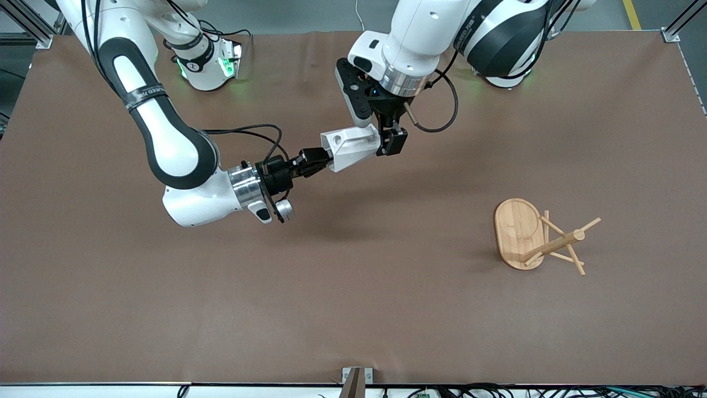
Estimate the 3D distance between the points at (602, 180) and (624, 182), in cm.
7.1
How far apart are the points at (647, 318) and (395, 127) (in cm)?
94.6
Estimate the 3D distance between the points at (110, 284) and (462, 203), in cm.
109.2
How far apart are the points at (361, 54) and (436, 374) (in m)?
0.83
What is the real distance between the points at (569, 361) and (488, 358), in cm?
21.7
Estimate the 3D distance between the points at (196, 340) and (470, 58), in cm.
98.4
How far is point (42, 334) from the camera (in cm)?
101.7
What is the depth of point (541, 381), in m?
0.95
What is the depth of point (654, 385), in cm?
94.3
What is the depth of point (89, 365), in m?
0.99
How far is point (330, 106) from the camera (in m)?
1.26
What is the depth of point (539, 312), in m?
1.02
